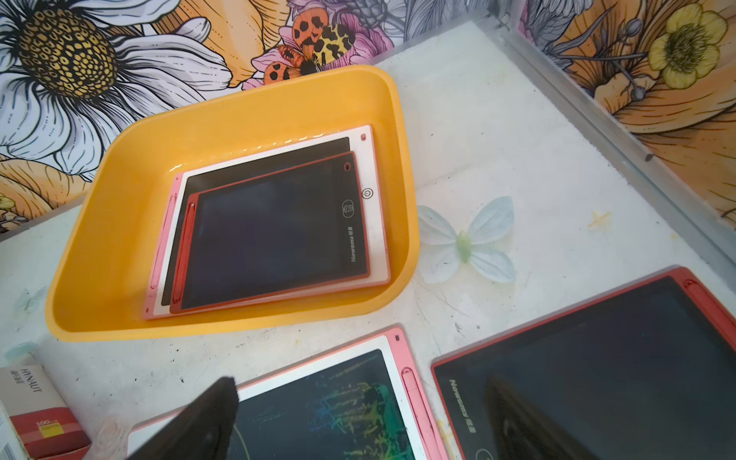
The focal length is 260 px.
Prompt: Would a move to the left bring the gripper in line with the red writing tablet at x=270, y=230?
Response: Yep

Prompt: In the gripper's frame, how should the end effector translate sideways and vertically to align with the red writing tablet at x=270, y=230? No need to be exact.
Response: 11 cm left, 4 cm down

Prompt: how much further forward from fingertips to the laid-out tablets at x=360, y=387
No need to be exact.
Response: 9 cm

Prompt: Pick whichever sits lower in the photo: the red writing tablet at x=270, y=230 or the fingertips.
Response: The fingertips

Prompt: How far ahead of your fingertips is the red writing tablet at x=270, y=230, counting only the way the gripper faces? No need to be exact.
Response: 21 cm

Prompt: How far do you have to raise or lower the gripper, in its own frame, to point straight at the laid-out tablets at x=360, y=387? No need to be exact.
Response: 13 cm down

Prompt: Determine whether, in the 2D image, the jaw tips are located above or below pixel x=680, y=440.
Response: Above

